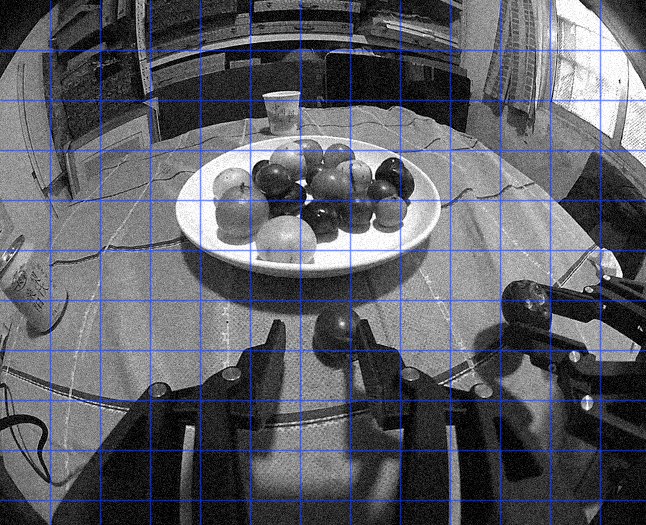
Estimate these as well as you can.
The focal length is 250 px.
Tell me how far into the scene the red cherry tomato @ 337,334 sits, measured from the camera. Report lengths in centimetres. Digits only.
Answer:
13
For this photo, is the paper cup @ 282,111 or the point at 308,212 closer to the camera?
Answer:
point at 308,212
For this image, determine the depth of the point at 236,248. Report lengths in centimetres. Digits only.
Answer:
19
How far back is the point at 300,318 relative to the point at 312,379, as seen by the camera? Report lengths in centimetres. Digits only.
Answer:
3
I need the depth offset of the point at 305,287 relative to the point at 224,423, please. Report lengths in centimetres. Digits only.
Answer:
13
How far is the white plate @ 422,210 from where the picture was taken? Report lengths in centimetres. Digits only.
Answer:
22
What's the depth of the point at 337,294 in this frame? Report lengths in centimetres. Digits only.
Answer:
18
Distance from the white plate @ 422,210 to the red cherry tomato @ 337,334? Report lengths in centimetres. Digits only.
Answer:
15
